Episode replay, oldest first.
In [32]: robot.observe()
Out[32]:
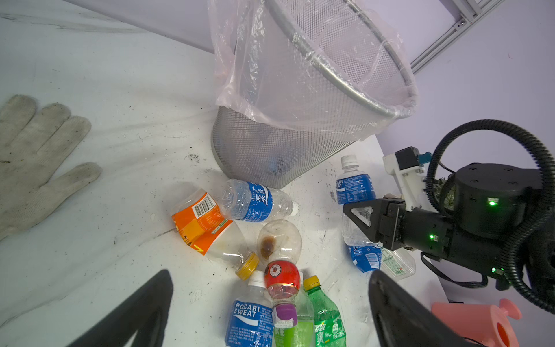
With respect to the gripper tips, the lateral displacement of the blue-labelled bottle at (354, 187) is 15.3 centimetres right.
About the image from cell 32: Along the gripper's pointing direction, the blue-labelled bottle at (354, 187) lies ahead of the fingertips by 24.0 centimetres.
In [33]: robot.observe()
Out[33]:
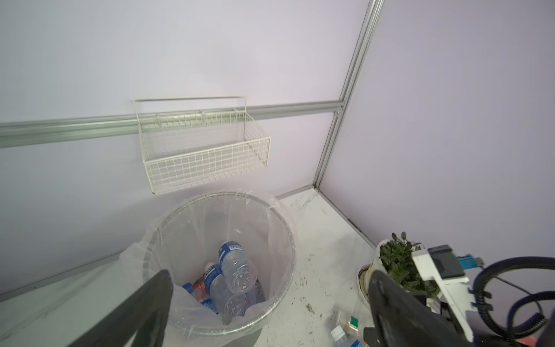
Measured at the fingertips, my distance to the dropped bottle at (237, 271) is 38.3 centimetres.
